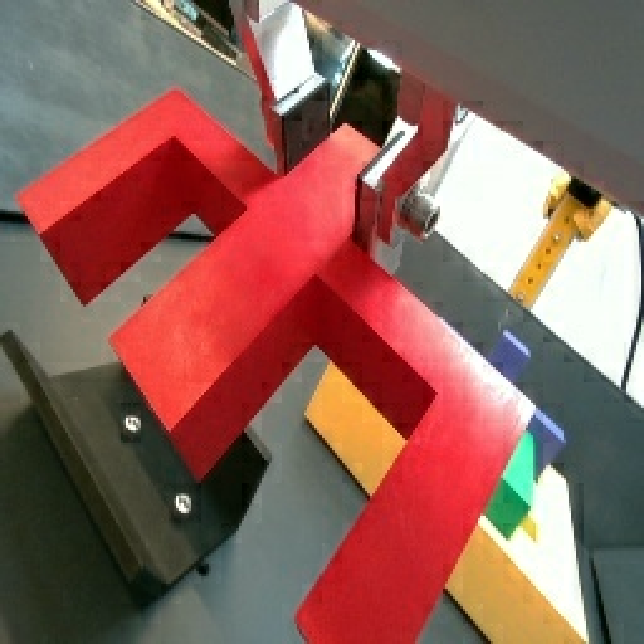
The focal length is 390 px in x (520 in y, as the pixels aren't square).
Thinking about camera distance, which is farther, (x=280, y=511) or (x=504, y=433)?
(x=280, y=511)

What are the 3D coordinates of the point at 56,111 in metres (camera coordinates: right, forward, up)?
(-0.234, 0.353, 0.143)

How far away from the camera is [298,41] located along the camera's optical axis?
128mm

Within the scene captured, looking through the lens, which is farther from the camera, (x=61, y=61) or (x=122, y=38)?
(x=122, y=38)

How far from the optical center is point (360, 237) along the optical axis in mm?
120

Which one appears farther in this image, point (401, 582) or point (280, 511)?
point (280, 511)

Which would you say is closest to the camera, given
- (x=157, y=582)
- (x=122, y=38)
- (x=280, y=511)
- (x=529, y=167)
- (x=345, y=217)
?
(x=345, y=217)

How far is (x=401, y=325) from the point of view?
0.108 m

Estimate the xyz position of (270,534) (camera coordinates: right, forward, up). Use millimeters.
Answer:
(-29, 252, -103)

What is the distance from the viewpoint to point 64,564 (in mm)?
176

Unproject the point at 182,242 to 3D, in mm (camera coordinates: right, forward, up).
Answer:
(-157, 464, 70)

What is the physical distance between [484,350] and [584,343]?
179mm

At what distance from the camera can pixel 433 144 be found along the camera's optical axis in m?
0.102

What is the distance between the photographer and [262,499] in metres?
0.267

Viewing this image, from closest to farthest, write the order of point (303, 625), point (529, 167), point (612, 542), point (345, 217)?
point (303, 625) → point (345, 217) → point (612, 542) → point (529, 167)

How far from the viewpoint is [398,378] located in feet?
0.357

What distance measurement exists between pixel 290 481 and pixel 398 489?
0.718 ft

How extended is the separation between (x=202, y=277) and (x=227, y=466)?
14.3 cm

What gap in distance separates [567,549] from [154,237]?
0.373 metres

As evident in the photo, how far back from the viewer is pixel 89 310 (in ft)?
0.978

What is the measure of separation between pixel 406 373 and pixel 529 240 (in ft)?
1.969

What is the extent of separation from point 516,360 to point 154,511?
0.355 meters

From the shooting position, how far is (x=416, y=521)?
0.279ft
